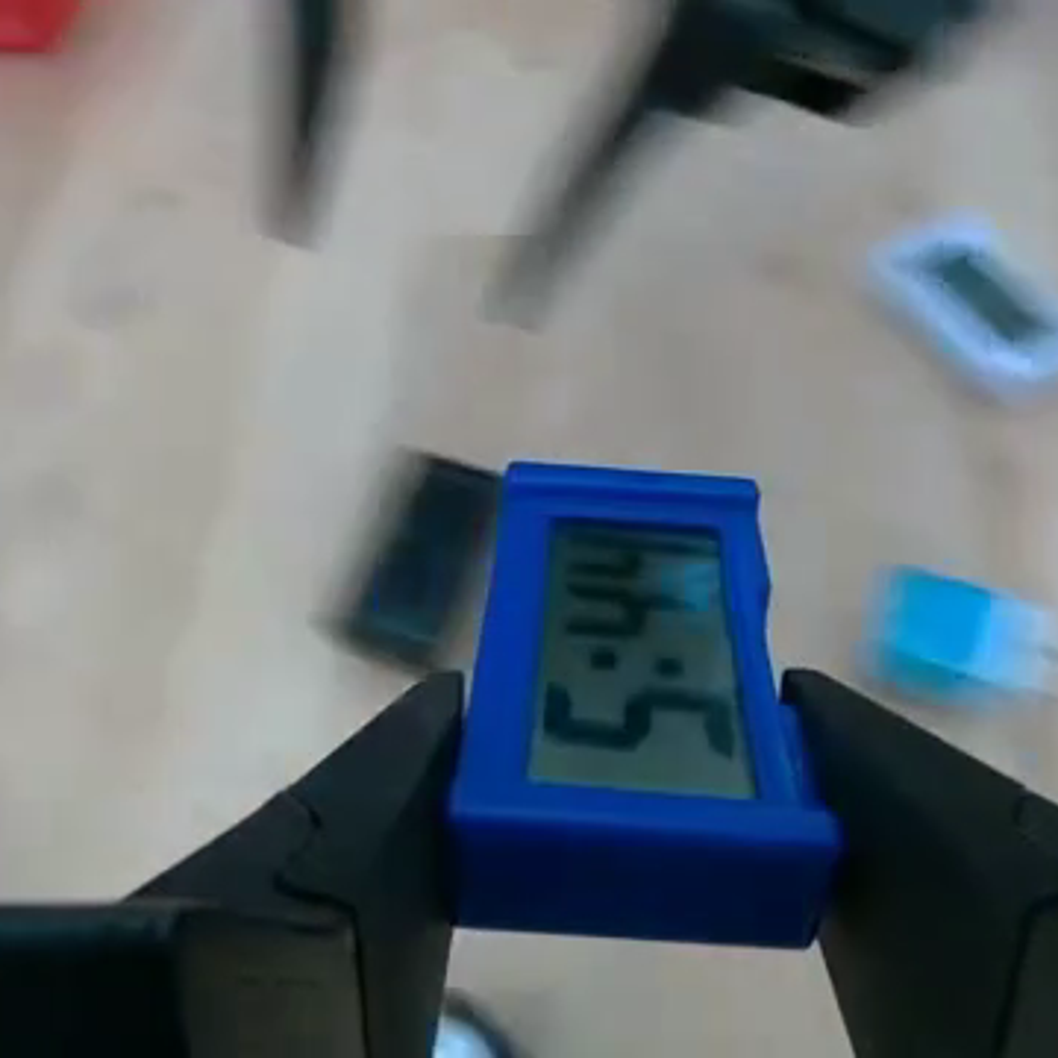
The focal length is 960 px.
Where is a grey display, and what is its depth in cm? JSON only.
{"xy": [633, 706], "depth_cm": 9.1}
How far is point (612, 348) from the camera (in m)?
0.313
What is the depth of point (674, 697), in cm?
9.2
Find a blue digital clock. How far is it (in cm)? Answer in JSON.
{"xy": [642, 824], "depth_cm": 7.9}
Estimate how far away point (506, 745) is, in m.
0.086
